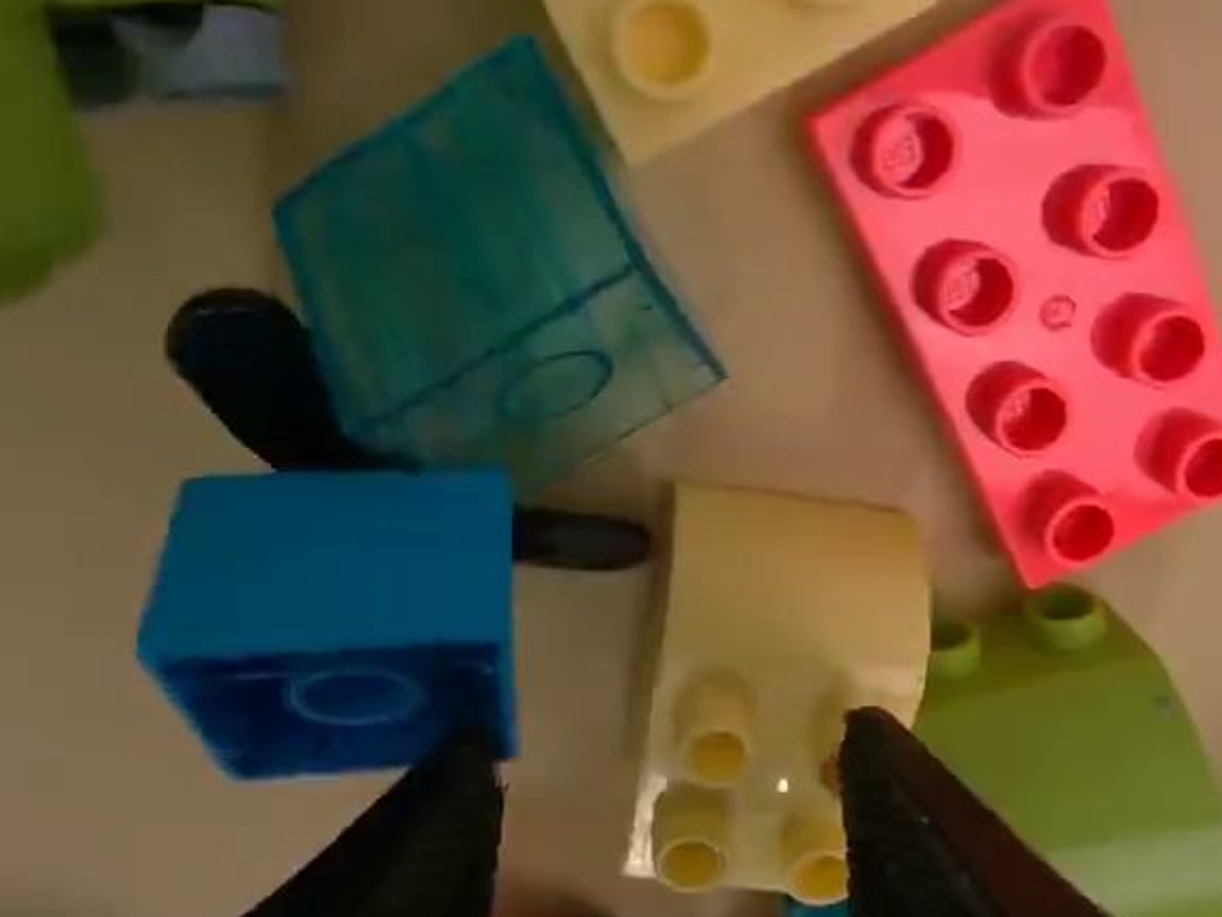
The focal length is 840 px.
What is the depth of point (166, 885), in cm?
13.3
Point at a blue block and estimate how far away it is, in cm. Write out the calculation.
Pixel: (332, 614)
Edges: (138, 630), (510, 622)
Size in pixels = √((510 − 138)² + (630 − 622)²) = 372 px
True size ≈ 3.5 cm
Distance = focal length × true size ÷ size in pixels = 840 × 3.5 ÷ 372 = 7.9 cm
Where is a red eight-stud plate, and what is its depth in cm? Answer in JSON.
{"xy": [1050, 276], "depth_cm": 9.1}
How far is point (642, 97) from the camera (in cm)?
7.7
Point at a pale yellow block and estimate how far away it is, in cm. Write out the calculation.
Pixel: (799, 601)
Edges: (753, 889), (808, 497)
Size in pixels = √((808 − 753)² + (889 − 497)²) = 396 px
True size ≈ 4.8 cm
Distance = focal length × true size ÷ size in pixels = 840 × 4.8 ÷ 396 = 10.2 cm
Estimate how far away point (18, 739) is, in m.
0.123
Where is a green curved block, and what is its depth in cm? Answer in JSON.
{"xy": [1102, 760], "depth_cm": 9.9}
